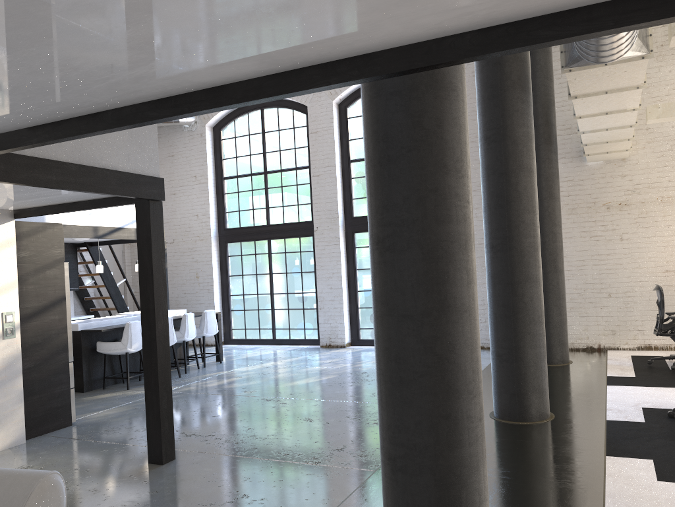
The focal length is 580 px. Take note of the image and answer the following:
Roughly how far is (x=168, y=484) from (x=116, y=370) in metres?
4.72

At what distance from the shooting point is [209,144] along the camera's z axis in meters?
12.6

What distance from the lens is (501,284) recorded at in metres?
5.58

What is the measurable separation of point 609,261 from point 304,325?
19.0 ft

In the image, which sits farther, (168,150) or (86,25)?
(168,150)

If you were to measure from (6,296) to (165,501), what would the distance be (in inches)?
113

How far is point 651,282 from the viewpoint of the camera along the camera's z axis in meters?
9.02

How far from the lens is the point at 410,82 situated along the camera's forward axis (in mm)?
2715

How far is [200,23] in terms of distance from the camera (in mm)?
1694

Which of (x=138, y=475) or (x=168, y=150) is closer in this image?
(x=138, y=475)

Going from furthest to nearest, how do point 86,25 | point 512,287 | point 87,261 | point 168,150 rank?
point 168,150 → point 87,261 → point 512,287 → point 86,25

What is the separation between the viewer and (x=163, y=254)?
196 inches

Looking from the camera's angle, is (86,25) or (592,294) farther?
(592,294)

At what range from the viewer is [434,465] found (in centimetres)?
270

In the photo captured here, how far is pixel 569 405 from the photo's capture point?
238 inches

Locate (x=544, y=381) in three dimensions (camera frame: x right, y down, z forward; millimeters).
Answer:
(1975, 1129, 5569)

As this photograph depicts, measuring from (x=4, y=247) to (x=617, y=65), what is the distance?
18.6 ft

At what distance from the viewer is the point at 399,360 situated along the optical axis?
276cm

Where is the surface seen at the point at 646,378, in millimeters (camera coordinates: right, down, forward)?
(3756, 1406, 7093)

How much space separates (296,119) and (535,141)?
5289 mm

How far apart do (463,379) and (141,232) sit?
10.5 feet

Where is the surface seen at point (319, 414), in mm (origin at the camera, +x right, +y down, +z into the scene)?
(-193, 1616, 6208)

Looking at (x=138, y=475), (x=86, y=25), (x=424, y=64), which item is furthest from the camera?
(x=138, y=475)
